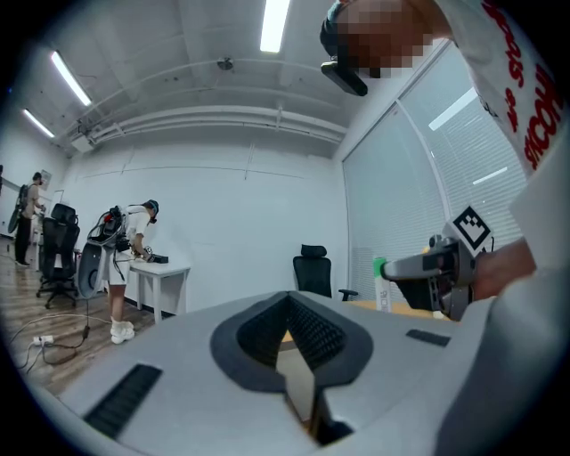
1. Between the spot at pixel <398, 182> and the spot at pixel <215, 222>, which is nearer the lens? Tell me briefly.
The closer one is the spot at pixel <398, 182>.
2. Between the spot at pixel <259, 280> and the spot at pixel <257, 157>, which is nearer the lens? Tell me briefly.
The closer one is the spot at pixel <259, 280>.
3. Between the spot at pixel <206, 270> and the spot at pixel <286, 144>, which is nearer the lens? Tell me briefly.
The closer one is the spot at pixel <206, 270>.
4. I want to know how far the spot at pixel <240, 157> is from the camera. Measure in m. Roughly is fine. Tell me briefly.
It's 1.7 meters away.
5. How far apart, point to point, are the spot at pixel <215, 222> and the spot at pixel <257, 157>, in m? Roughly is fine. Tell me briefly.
It comes to 1.1 meters.
